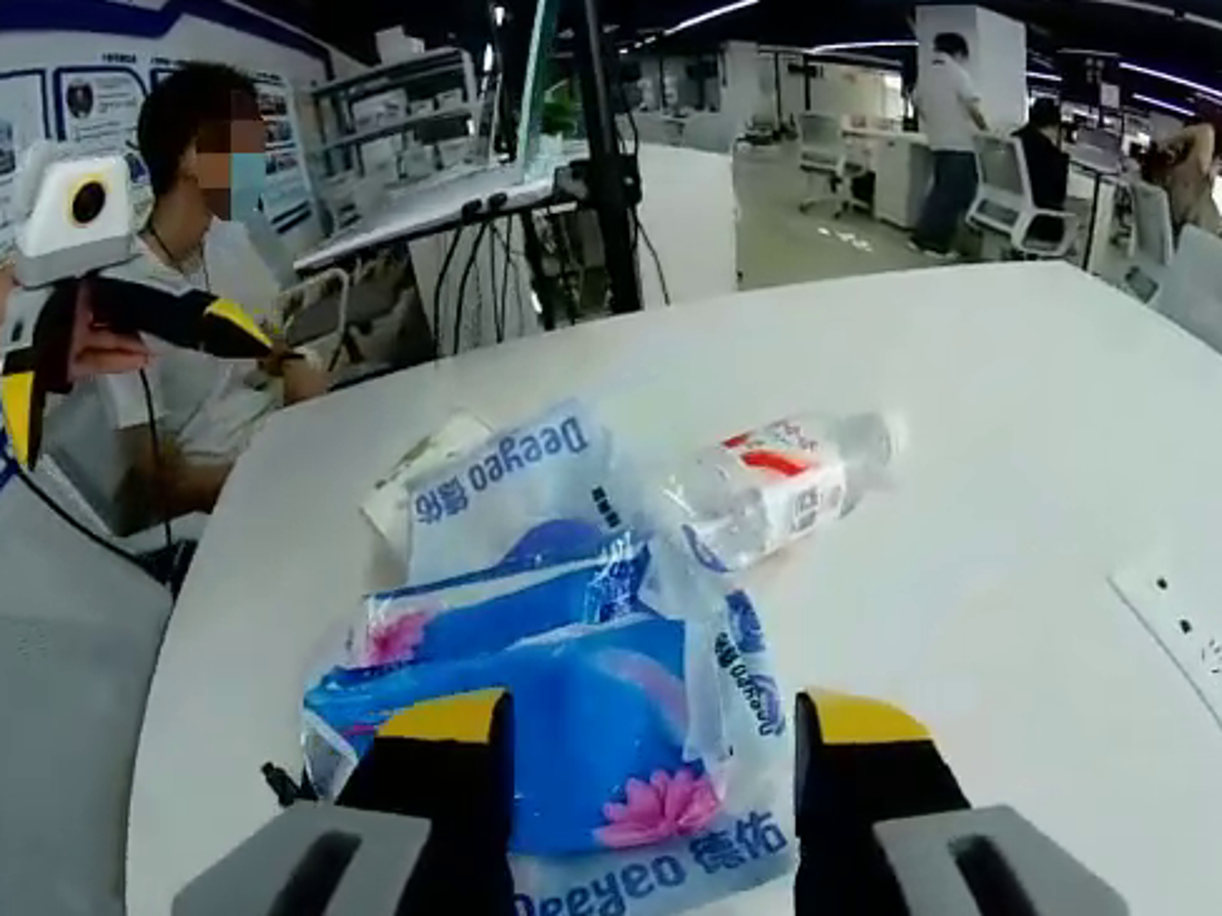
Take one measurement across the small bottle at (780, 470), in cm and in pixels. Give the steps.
Real size ≈ 5.5 cm
Endpoints: (760, 430), (811, 531)
Size in the image = √((811 - 760)² + (531 - 430)²) = 113 px
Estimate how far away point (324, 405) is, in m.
0.46
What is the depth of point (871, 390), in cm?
37.8
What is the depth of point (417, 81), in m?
3.72
